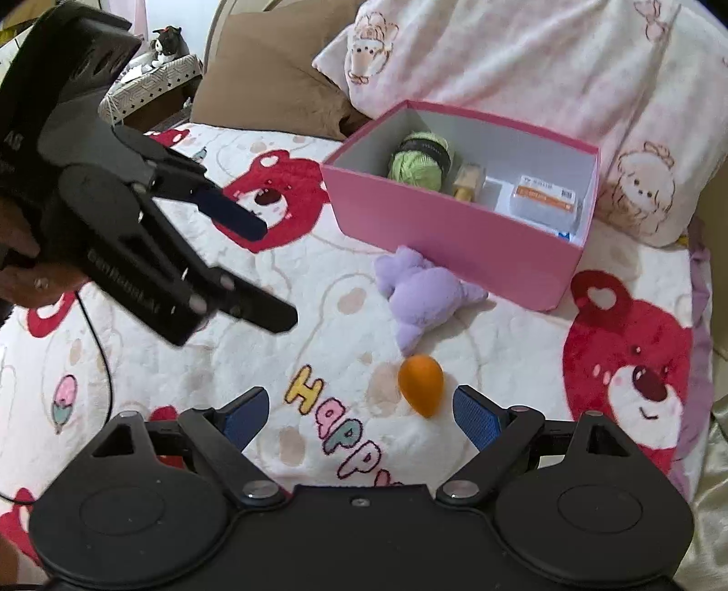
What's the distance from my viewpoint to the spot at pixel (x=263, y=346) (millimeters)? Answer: 345 millimeters
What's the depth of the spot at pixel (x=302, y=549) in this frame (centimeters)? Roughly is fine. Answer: 4 centimeters
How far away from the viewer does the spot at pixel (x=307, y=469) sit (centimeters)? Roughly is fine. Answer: 27 centimeters
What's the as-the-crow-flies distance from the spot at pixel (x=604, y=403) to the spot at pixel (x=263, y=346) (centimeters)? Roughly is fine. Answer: 35 centimeters
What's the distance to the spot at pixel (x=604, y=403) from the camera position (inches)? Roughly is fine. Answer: 10 inches
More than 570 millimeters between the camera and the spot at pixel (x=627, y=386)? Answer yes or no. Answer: No
